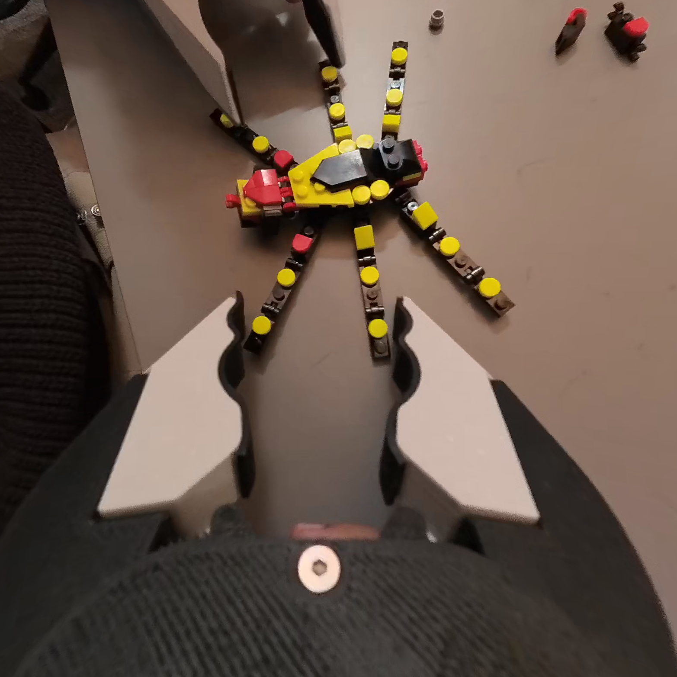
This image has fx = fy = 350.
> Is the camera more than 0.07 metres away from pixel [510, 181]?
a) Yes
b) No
a
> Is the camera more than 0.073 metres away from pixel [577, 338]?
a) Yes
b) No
a
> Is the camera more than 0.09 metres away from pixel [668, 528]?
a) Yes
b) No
a
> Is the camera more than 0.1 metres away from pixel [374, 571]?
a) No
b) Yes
a
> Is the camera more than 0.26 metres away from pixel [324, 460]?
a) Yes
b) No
b
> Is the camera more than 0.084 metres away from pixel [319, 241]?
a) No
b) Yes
b
